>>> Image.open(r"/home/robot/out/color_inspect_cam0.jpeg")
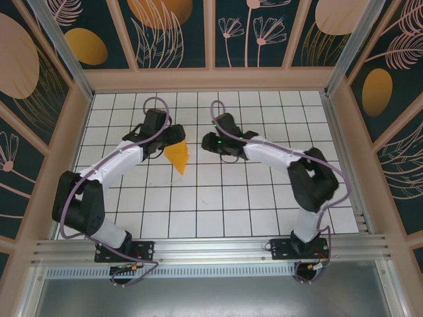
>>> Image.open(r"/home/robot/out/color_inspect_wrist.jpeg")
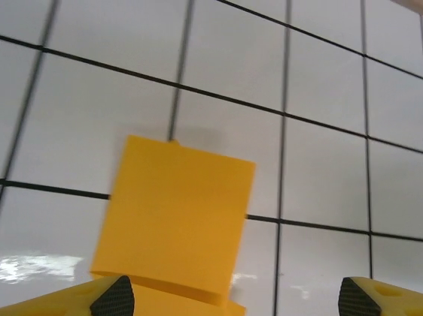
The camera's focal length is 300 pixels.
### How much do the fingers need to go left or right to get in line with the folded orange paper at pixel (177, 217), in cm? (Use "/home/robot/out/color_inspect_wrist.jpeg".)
4.0 cm left

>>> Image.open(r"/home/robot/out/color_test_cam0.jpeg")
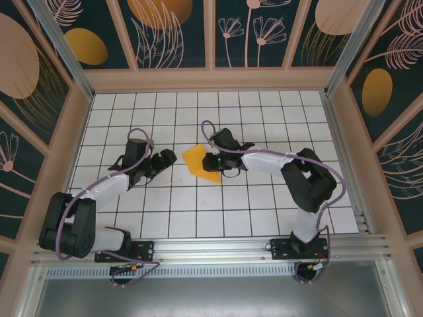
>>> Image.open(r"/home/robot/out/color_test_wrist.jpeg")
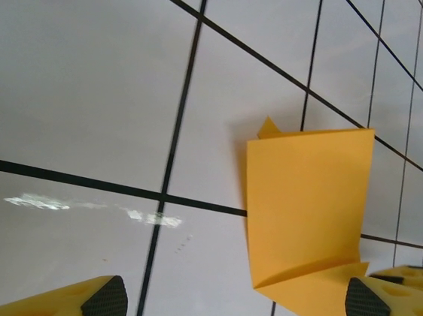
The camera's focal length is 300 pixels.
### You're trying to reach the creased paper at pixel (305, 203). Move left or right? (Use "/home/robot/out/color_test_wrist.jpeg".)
Right

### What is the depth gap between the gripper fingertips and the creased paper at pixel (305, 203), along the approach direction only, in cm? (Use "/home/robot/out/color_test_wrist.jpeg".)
10.7 cm

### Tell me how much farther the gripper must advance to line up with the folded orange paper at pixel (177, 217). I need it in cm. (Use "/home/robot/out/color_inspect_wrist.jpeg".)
10.6 cm

